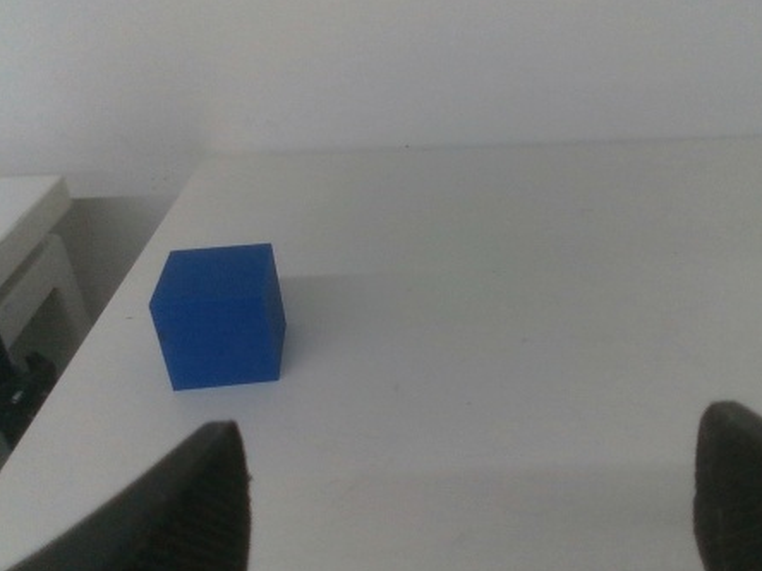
1. How far in the gripper's pointing direction does the blue cube lie beyond the fingertips? (in centimetres)
23.3
2. side-to-side offset of the blue cube from fingertips
(in centimetres) Use signs: + is right.
-11.3
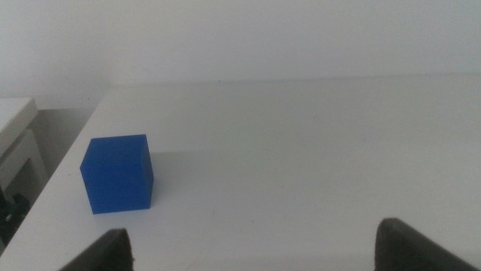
3. How far in the gripper's pointing direction does the dark-blue matte cube lie beyond the fingertips? (in centimetres)
23.3
4. side-to-side offset of the dark-blue matte cube from fingertips
(in centimetres) Positive means right.
-11.2
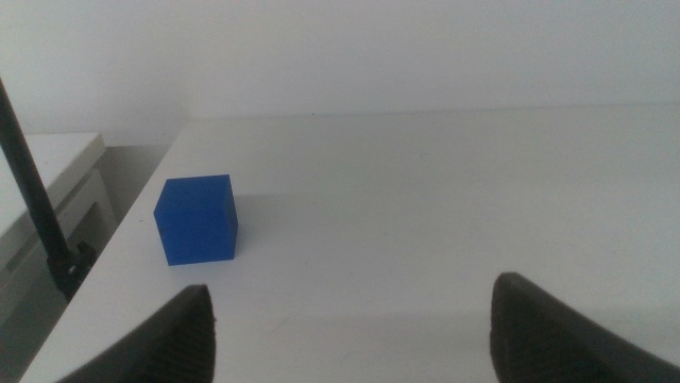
5. How far in the gripper's pointing direction does the dark thin pole seen at x=38, y=202 lie beyond the fingertips? (in centimetres)
32.3
6. side-to-side offset of the dark thin pole seen at x=38, y=202 from fingertips
(in centimetres) Count right as positive.
-28.7
